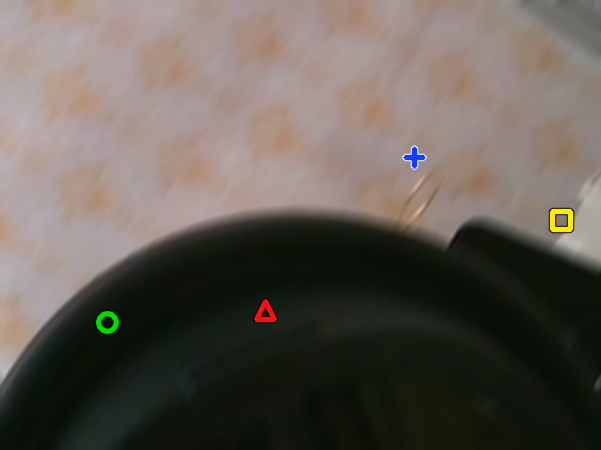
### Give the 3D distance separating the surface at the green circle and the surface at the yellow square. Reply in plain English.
They're about 0.855 metres apart.

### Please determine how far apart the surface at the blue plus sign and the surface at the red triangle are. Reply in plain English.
Estimated: 0.786 metres.

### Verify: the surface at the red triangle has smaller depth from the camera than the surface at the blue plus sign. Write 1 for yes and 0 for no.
1

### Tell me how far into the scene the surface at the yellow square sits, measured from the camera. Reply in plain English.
Roughly 0.912 metres from the viewpoint.

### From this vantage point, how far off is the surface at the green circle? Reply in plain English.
Maybe 0.103 metres.

